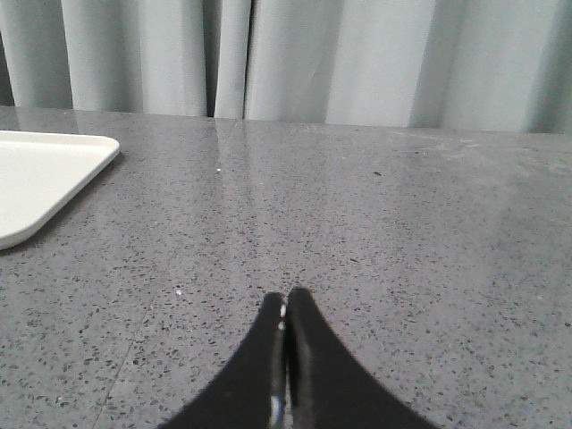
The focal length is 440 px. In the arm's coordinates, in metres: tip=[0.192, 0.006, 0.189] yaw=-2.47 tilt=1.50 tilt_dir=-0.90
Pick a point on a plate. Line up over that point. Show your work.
Plate: pixel (45, 179)
Where the gripper would land: below the image
Gap right in the image ≈ -0.215 m
Gap up in the image ≈ 0.272 m
Image right, in the arm's axes = (cos(yaw), sin(yaw)) = (cos(-2.47), sin(-2.47)) = (-0.783, -0.622)
Image up, in the arm's axes = (-sin(yaw), cos(yaw)) = (0.622, -0.783)
Move = gap right × image right + gap up × image up = -0.215 × (-0.783, -0.622) + 0.272 × (0.622, -0.783) = (0.338, -0.079) m
Goal = tip + move = (0.192, 0.006) + (0.338, -0.079) = (0.530, -0.073) m
Length of the move = √(0.338² + (-0.079)²) = 0.347 m
Lined up to begin with (within 0.02 m)? 0.347 ≥ 0.02, so no
